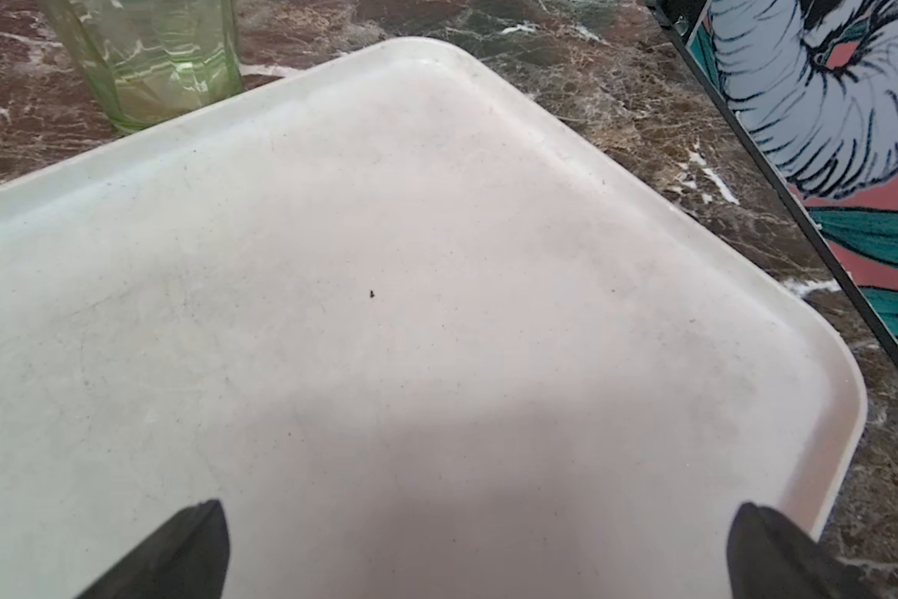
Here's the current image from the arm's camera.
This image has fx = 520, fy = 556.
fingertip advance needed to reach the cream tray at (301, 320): 9.8 cm
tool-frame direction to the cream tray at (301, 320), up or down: Down
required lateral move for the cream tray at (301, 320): Left
